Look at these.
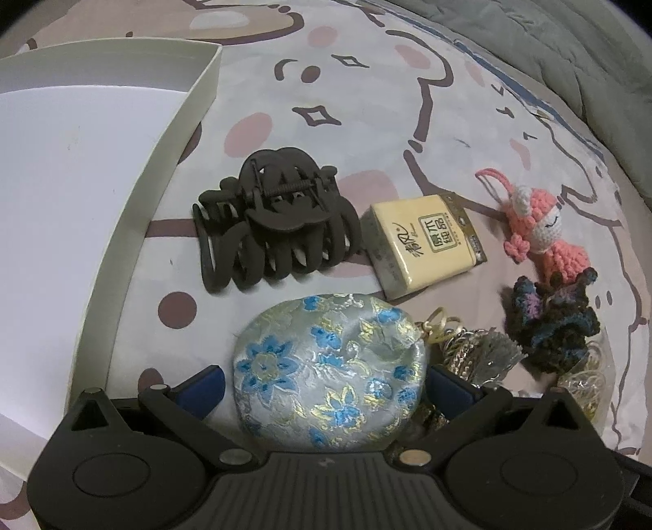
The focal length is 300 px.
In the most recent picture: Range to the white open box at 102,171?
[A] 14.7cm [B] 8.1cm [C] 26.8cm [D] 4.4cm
[A] 14.7cm
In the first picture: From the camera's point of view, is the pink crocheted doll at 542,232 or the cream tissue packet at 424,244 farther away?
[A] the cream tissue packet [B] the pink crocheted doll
[B] the pink crocheted doll
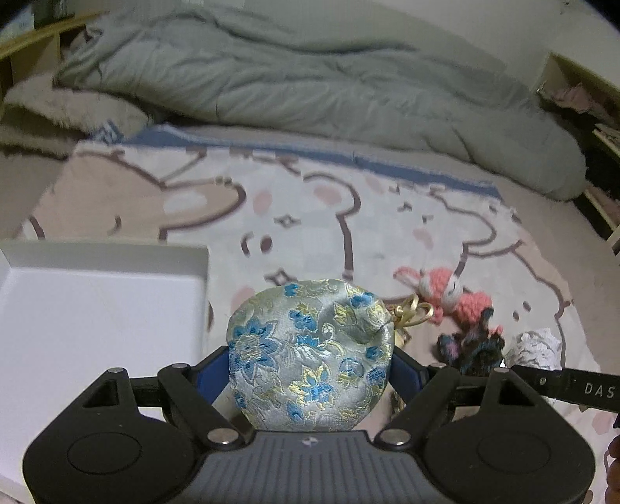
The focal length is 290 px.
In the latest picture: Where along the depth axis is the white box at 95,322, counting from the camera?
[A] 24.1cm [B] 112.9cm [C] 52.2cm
[A] 24.1cm
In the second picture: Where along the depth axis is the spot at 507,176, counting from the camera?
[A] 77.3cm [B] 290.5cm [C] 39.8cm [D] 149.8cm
[A] 77.3cm
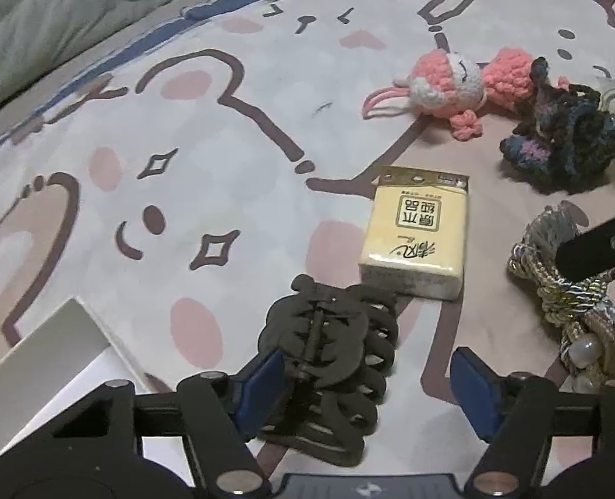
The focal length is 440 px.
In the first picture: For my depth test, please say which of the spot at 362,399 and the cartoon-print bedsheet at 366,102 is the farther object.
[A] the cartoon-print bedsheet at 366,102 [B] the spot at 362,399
[A] the cartoon-print bedsheet at 366,102
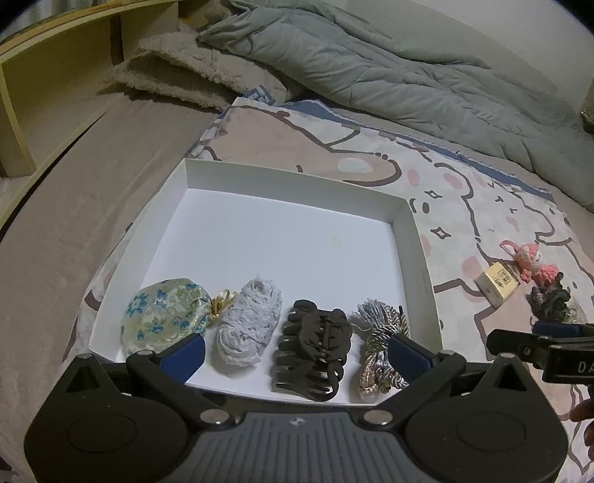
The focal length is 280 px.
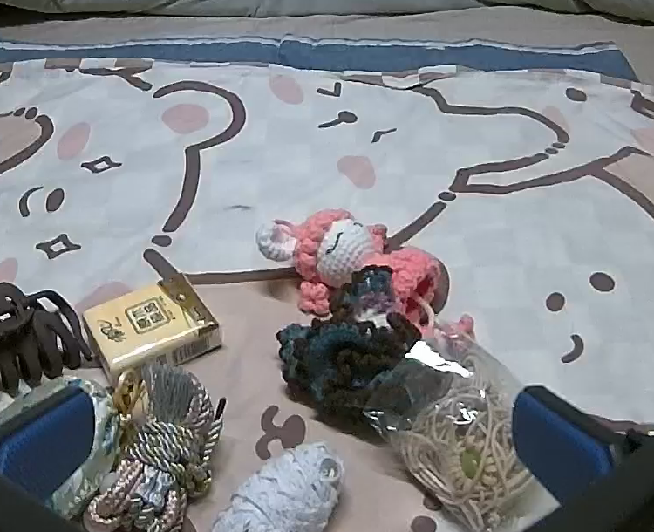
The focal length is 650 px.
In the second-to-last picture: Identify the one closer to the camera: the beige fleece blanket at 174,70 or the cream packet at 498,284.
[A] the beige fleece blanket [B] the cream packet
[B] the cream packet
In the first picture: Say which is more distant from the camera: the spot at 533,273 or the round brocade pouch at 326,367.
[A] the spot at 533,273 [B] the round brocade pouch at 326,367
[A] the spot at 533,273
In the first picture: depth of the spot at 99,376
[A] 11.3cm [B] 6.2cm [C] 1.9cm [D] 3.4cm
[A] 11.3cm
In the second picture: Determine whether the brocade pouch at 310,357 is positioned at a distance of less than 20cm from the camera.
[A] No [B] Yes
[B] Yes
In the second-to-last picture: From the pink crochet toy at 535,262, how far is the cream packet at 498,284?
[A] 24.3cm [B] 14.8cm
[B] 14.8cm
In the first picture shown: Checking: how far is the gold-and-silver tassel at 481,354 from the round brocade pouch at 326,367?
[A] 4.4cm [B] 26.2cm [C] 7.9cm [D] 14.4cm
[C] 7.9cm
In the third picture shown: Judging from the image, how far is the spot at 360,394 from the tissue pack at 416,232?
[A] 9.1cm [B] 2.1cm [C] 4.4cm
[A] 9.1cm
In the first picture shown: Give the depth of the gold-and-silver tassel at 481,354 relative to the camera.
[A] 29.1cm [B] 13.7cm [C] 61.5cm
[B] 13.7cm
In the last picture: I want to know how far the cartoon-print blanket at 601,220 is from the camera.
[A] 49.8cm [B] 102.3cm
[A] 49.8cm
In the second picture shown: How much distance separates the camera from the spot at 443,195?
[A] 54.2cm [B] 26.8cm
[A] 54.2cm
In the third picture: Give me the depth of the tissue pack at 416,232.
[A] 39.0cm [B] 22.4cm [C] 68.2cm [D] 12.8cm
[B] 22.4cm
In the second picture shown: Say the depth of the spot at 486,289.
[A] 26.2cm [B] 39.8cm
[B] 39.8cm
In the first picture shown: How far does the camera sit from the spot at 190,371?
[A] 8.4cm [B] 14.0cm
[B] 14.0cm
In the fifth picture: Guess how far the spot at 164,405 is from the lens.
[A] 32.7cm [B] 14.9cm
[A] 32.7cm
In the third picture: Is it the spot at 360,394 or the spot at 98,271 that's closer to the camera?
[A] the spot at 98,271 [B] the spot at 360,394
[B] the spot at 360,394
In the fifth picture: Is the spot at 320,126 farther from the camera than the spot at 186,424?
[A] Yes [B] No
[A] Yes
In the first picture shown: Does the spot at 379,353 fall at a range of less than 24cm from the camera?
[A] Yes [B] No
[A] Yes
